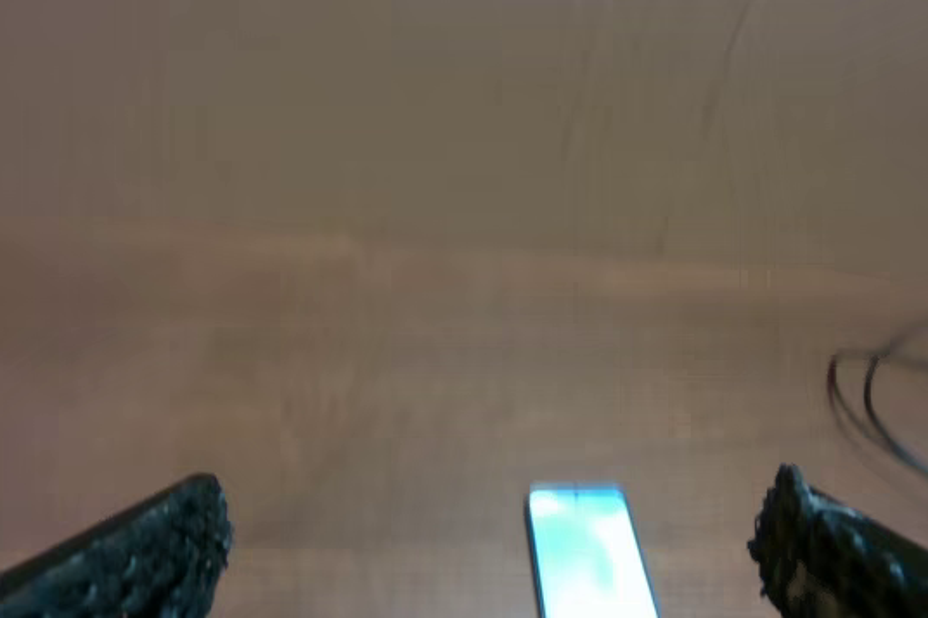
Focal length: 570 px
gripper approach distance the phone (mm): 191
the phone offset above or below gripper aim (wrist camera) (mm; use signs: + is up): -247
the phone left or right of hand: right
